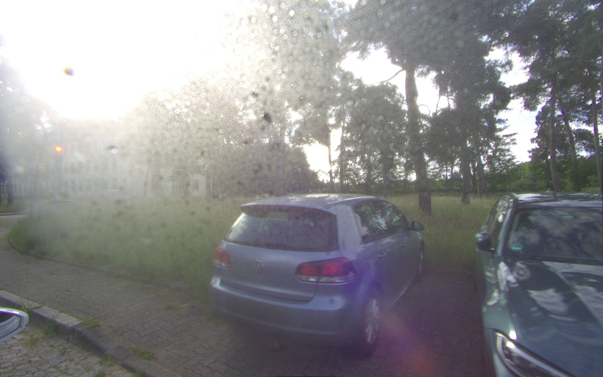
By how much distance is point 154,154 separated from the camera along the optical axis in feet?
64.8

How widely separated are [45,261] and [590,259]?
9448mm

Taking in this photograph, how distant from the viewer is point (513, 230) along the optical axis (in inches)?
113

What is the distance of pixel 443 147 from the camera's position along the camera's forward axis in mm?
7610

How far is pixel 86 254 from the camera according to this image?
20.5 ft

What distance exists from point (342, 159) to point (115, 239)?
145 feet

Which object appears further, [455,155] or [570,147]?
[570,147]

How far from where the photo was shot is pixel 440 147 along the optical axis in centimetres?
745

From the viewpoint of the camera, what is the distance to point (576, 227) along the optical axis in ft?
13.1

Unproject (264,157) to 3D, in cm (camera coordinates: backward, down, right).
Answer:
(-2259, -259, -275)

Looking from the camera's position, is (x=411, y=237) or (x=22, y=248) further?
(x=22, y=248)

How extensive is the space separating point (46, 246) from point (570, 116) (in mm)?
48498

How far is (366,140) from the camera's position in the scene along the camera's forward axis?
5044 cm

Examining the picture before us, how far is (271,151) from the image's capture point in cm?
2160

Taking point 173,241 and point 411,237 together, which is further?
point 173,241

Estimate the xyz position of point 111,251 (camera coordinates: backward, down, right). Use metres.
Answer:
(-5.87, 1.05, -3.62)

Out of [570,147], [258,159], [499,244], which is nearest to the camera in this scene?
[499,244]

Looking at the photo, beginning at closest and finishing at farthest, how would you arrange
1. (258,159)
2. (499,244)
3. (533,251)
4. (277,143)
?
(499,244) < (533,251) < (277,143) < (258,159)

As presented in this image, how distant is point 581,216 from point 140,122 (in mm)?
19781

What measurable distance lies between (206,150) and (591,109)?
147 ft

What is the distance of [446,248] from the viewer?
18.6ft

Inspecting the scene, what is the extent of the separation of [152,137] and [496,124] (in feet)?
61.1

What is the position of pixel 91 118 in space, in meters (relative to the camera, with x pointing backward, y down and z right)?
(-17.51, -4.15, -11.94)
